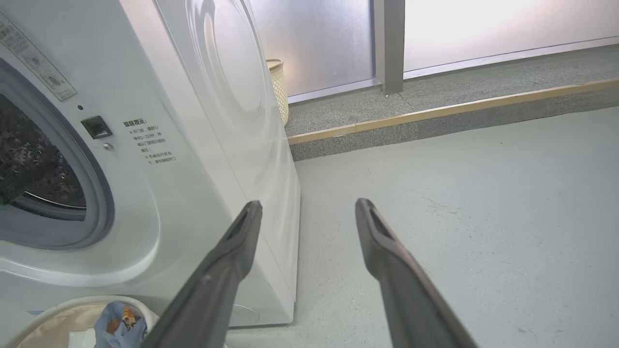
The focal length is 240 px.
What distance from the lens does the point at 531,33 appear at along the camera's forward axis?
1.053 meters

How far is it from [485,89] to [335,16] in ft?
2.302

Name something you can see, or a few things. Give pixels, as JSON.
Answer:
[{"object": "woven bin", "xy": [278, 87]}]

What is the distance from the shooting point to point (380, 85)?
3.700 feet

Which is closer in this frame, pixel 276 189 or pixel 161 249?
pixel 161 249

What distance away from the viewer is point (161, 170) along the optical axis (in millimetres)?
248

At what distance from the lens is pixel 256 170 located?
40.8cm

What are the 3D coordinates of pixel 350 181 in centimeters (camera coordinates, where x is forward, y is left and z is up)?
(85.6, -15.1, -3.4)

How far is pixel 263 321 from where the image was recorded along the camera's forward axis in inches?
18.49

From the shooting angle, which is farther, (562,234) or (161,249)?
(562,234)

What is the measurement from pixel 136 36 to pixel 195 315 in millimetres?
213

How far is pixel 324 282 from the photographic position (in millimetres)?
569

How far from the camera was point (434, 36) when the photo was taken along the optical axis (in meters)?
1.063

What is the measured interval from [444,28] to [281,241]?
3.830 ft

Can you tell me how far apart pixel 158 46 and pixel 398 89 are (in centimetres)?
107.8

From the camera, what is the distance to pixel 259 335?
495mm

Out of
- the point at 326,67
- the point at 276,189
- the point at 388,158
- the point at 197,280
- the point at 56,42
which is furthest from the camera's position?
the point at 326,67

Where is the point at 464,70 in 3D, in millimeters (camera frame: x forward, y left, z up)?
(1098, -731, 477)
